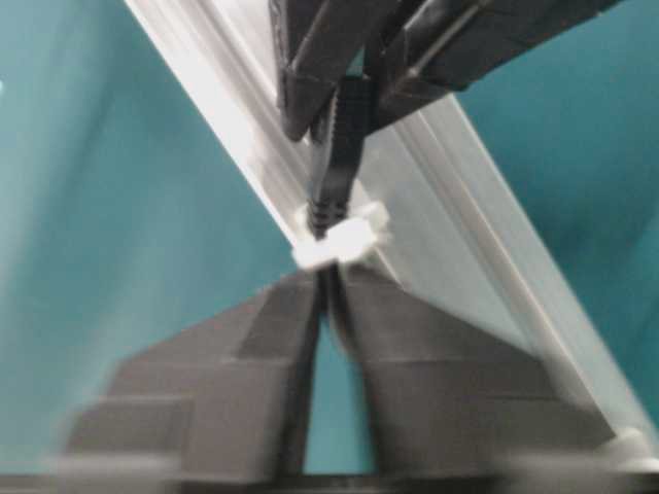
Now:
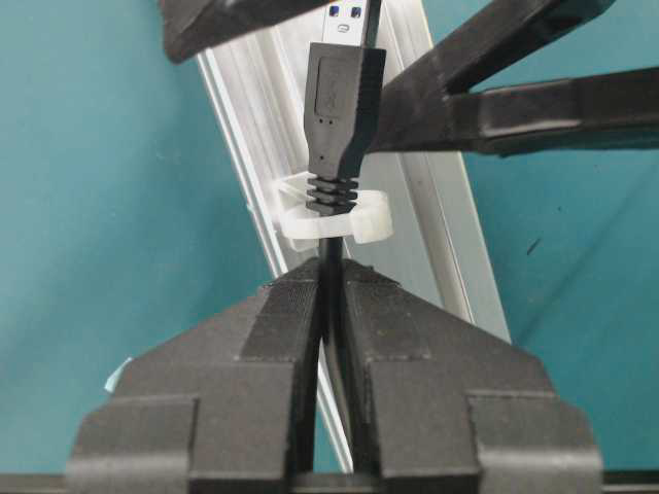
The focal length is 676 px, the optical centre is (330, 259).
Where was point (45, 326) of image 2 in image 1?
out of view
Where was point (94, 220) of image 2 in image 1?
out of view
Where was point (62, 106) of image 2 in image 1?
out of view
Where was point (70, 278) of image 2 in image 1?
out of view
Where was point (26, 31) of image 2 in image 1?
out of view
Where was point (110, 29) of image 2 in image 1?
out of view
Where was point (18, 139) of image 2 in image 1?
out of view
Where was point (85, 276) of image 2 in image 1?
out of view
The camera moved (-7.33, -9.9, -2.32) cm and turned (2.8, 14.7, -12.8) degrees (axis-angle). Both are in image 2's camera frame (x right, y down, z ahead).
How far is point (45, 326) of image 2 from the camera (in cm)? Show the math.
Same point in image 1: out of view, so can't triangulate
Depth by eye: about 19.4 cm
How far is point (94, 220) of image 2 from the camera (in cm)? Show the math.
Same point in image 1: out of view, so can't triangulate
Depth by eye: about 19.3 cm
